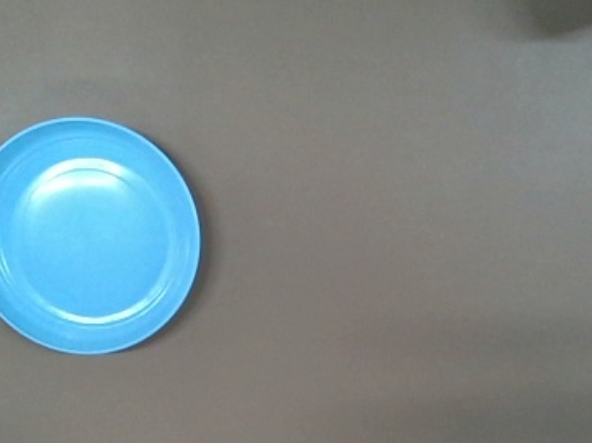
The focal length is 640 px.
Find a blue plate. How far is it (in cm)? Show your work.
Pixel: (82, 234)
Opposite edges: (83, 118), (83, 353)
Apparent span = 353 − 118 = 235 px
Physical span ≈ 20.1 cm
Distance from the camera = focal length × physical span / apparent span = 640 × 20.1 / 235 = 54.7 cm
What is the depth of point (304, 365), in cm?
57.3
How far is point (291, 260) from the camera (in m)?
0.556
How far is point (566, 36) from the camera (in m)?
0.520
